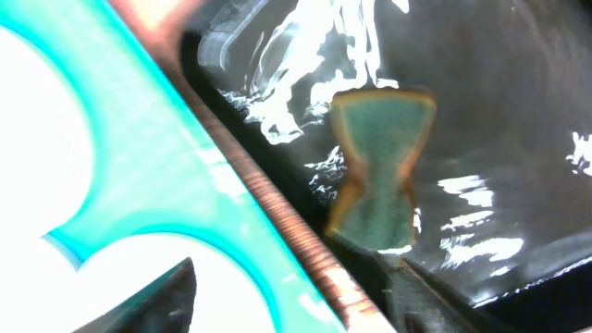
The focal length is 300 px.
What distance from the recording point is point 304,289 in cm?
24.2

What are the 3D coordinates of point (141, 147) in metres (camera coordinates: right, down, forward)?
(-0.122, -0.014, 0.242)

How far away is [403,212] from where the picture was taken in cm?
19.9

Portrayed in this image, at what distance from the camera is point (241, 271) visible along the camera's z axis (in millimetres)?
250

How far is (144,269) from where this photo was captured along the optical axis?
27.4cm

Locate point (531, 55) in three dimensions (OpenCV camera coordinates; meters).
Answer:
(0.132, -0.060, 0.164)

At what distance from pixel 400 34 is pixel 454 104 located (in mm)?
52

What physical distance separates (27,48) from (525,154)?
365 mm

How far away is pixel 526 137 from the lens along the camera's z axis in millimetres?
175

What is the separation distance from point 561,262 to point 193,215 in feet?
0.854

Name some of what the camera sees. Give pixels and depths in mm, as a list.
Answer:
- green sponge [379, 176]: 196 mm

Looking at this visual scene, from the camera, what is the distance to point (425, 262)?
21.0 centimetres

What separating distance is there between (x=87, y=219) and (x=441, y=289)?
31.1 cm

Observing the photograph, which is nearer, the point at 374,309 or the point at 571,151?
the point at 571,151

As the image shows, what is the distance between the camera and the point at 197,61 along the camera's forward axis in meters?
0.209

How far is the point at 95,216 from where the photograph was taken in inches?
10.88

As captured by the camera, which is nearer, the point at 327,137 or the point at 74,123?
the point at 327,137

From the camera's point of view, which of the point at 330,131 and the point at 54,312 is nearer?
the point at 330,131
